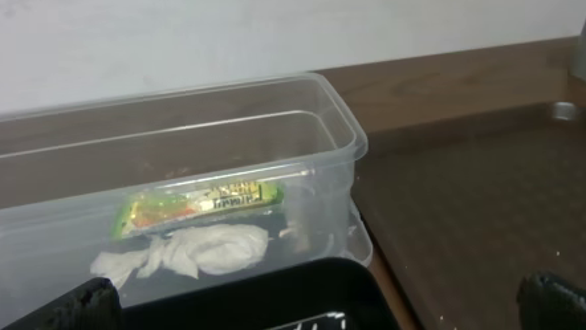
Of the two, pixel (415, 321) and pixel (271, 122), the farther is pixel (271, 122).
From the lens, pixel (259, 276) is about 10.1in away.
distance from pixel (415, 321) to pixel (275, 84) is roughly 8.0in
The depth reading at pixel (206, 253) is 11.4in.
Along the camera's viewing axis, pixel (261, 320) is 10.6in out.
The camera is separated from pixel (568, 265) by 11.5in.
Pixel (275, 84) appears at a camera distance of 13.7in.
